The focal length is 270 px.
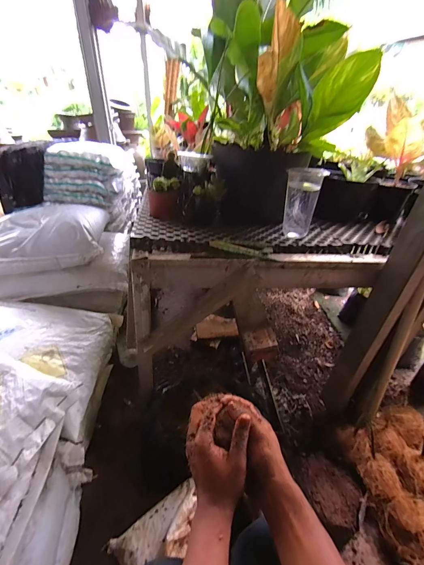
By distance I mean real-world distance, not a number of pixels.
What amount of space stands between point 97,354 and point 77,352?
49mm

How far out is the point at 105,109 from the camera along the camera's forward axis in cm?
148.8

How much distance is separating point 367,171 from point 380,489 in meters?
0.846

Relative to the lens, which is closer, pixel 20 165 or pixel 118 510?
pixel 118 510

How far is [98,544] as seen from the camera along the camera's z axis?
60.8 centimetres

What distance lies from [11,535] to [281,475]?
439mm

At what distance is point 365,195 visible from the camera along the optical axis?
77.6cm

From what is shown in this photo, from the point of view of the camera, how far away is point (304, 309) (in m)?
1.517

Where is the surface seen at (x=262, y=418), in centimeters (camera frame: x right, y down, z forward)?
(8.4, 22.6, 45.3)

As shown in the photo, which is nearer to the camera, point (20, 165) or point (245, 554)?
point (245, 554)

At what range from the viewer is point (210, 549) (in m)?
0.324

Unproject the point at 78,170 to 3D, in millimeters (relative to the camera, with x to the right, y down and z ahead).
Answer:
(-532, -448, 1087)

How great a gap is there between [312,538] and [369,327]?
530 mm

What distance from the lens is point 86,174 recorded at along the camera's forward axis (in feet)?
3.596

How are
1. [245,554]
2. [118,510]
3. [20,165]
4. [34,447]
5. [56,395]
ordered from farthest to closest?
[20,165] > [118,510] > [56,395] > [34,447] > [245,554]

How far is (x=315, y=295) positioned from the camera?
5.210 feet

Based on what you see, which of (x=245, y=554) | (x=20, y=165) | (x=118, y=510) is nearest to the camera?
(x=245, y=554)

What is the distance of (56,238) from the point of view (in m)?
0.872

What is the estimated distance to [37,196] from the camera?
1123 mm

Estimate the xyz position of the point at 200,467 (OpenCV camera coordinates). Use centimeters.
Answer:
(-1.7, 25.6, 37.8)

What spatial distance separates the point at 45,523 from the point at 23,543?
0.134ft

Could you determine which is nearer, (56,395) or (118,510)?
(56,395)

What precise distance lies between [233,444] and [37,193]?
1202 millimetres
